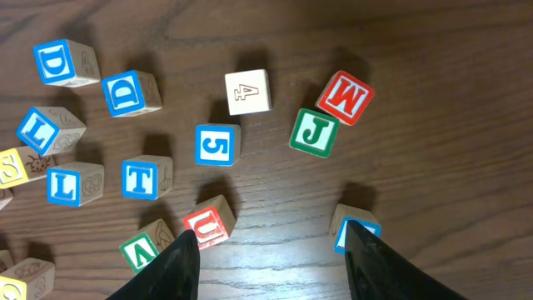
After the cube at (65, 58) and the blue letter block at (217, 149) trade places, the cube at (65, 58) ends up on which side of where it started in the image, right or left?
right
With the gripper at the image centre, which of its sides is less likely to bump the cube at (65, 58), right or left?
right
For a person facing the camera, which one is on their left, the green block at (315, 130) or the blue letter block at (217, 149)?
the green block
